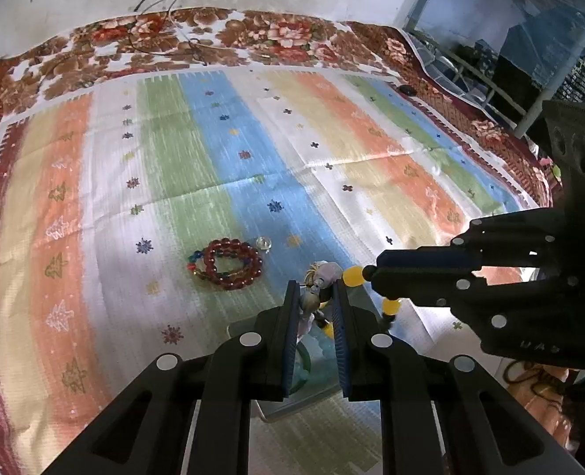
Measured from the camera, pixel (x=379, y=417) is 244 mm away.
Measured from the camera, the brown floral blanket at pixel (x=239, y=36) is 726 mm away.
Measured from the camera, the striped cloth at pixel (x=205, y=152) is 415 mm away.
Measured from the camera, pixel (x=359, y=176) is 475 mm away.
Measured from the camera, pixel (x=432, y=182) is 532 mm away.
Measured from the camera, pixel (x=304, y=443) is 217 mm away.
